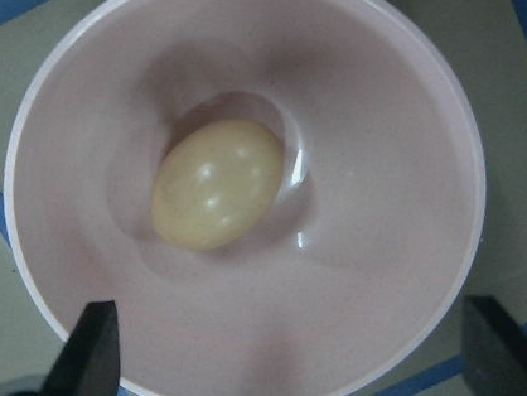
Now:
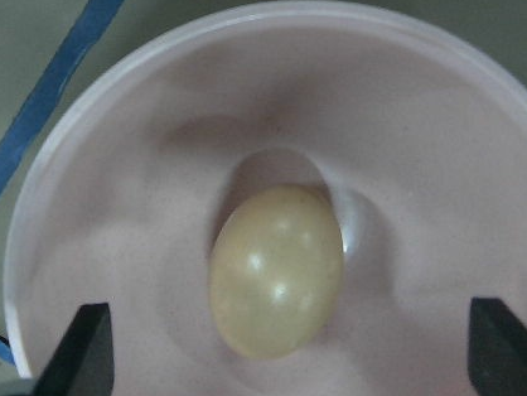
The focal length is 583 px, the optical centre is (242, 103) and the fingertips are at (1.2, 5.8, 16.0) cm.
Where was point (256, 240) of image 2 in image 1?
[214, 154]
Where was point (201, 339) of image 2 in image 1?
[126, 210]
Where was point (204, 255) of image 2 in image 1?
[164, 148]
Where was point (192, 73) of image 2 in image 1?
[239, 2]
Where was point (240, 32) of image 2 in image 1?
out of view
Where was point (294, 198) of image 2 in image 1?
[264, 135]
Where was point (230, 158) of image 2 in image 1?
[223, 84]
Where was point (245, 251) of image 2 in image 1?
[200, 159]
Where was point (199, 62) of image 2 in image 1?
out of view
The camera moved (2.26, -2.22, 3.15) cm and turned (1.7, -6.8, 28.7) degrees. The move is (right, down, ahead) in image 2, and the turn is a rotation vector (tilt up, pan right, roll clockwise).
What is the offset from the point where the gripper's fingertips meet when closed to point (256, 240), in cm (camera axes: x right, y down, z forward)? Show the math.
In image 1: (214, 154)
Lens distortion: small
With the camera's turn undone = (214, 154) rotated by (-1.7, 6.8, -28.7) degrees = (313, 161)
Parallax in y = 161 − 240 = -79 px
Pixels from centre = 161 − 103 = 58 px
Depth = (focal length × move down − pixels from centre × move ahead) ÷ parallax = (583 × (-2.22) − 58 × 3.15) ÷ (-79) = (-1294.26 − 182.7) ÷ (-79) = -1476.96 ÷ (-79) = 18.7 cm
Right of the camera = (x − centre x) × depth ÷ focal length = (256 − 242) × 18.7 ÷ 583 = 0.4 cm
Down from the camera = (y − centre y) × depth ÷ focal length = (240 − 103) × 18.7 ÷ 583 = 4.4 cm
Offset = (right, down, depth) − fingertips = (0.4, 4.4, 18.7) − (1.2, 5.8, 16.0) = (-0.8, -1.4, 2.7) cm
Would closing now pinch that exact spot? no
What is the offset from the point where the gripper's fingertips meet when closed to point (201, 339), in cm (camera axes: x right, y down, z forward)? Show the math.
In image 1: (126, 210)
Lens distortion: small
With the camera's turn undone = (126, 210) rotated by (-1.7, 6.8, -28.7) degrees = (262, 252)
Parallax in y = 252 − 339 = -87 px
Pixels from centre = 252 − 103 = 149 px
Depth = (focal length × move down − pixels from centre × move ahead) ÷ parallax = (583 × (-2.22) − 149 × 3.15) ÷ (-87) = (-1294.26 − 469.35) ÷ (-87) = -1763.61 ÷ (-87) = 20.3 cm
Right of the camera = (x − centre x) × depth ÷ focal length = (201 − 242) × 20.3 ÷ 583 = -1.4 cm
Down from the camera = (y − centre y) × depth ÷ focal length = (339 − 103) × 20.3 ÷ 583 = 8.2 cm
Offset = (right, down, depth) − fingertips = (-1.4, 8.2, 20.3) − (1.2, 5.8, 16.0) = (-2.6, 2.4, 4.3) cm
Would closing now pinch that exact spot? no
